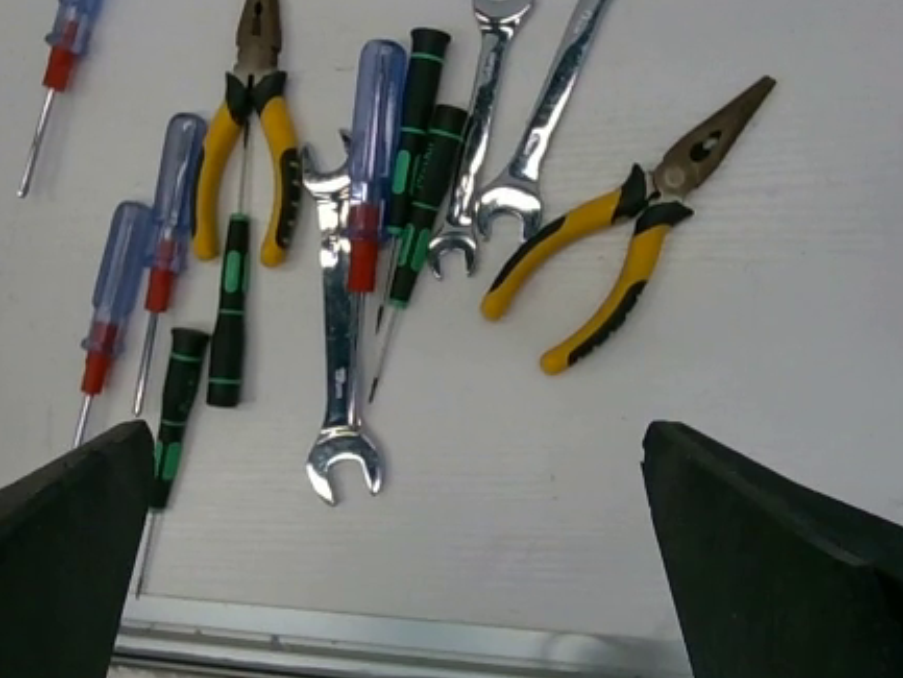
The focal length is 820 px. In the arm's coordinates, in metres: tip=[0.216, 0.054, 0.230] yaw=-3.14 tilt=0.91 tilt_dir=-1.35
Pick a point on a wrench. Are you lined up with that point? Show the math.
Wrench: at (334, 332)
Where the gripper would land, going straight down: (532, 382)
Offset right in the picture ≈ -0.095 m
Offset up in the picture ≈ 0.023 m
Picture right, in the arm's axes = (cos(yaw), sin(yaw)) = (cos(-3.14), sin(-3.14)) = (-1.000, -0.002)
Picture up, in the arm's axes = (-sin(yaw), cos(yaw)) = (0.002, -1.000)
Move = offset right × picture right + offset up × picture up = -0.095 × (-1.000, -0.002) + 0.023 × (0.002, -1.000) = (0.095, -0.023) m
New position = tip + move = (0.216, 0.054) + (0.095, -0.023) = (0.311, 0.031) m
Length of the move = √(0.095² + (-0.023)²) = 0.098 m
Lined up (within 0.02 m)? 0.098 ≥ 0.02, so no
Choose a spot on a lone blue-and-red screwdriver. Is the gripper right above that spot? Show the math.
Lone blue-and-red screwdriver: at (74, 28)
Where the gripper would land, going straight down: (532, 382)
Offset right in the picture ≈ -0.236 m
Offset up in the picture ≈ 0.185 m
Picture right, in the arm's axes = (cos(yaw), sin(yaw)) = (cos(-3.14), sin(-3.14)) = (-1.000, -0.002)
Picture up, in the arm's axes = (-sin(yaw), cos(yaw)) = (0.002, -1.000)
Move = offset right × picture right + offset up × picture up = -0.236 × (-1.000, -0.002) + 0.185 × (0.002, -1.000) = (0.236, -0.185) m
New position = tip + move = (0.216, 0.054) + (0.236, -0.185) = (0.452, -0.131) m
Length of the move = √(0.236² + (-0.185)²) = 0.300 m
Lined up (within 0.02 m)? 0.300 ≥ 0.02, so no
